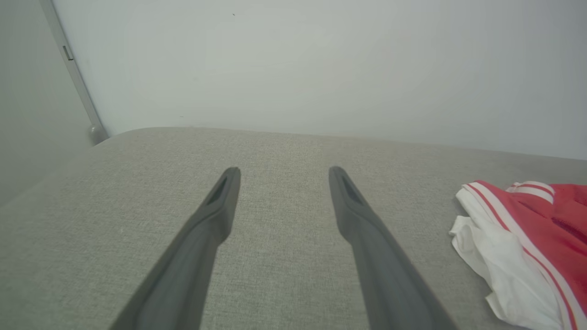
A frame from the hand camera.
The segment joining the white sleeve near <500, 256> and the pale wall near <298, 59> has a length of 51.0 cm.
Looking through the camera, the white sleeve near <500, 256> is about 18.6 cm away.
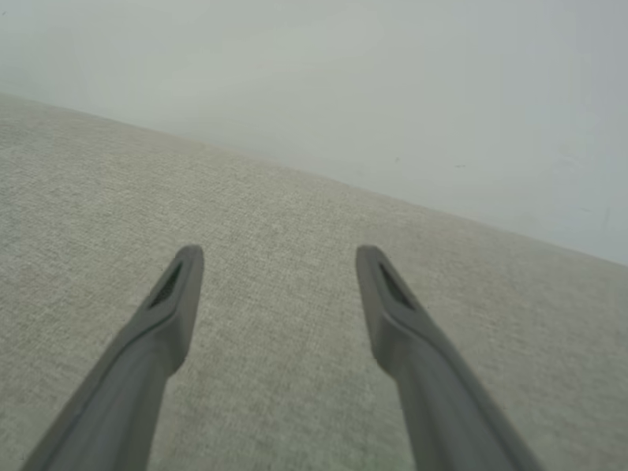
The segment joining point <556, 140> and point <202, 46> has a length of 43.0 cm.
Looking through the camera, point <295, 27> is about 44.5 cm away.
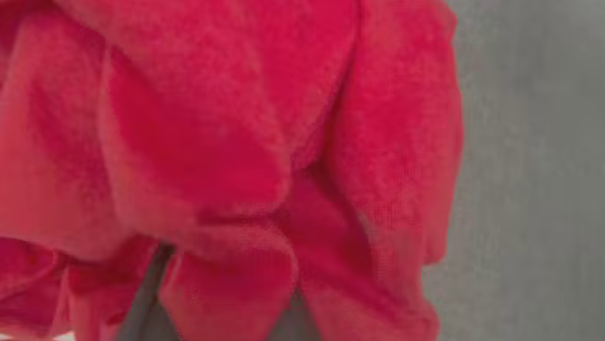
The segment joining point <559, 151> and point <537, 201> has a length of 3.8 cm.
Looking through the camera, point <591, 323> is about 22.5 cm away.
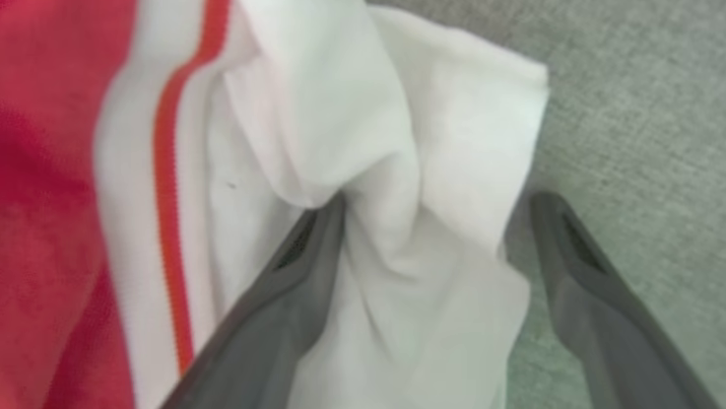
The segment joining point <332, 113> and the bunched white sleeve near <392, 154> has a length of 1.3 cm.
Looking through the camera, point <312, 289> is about 8.6 cm away.
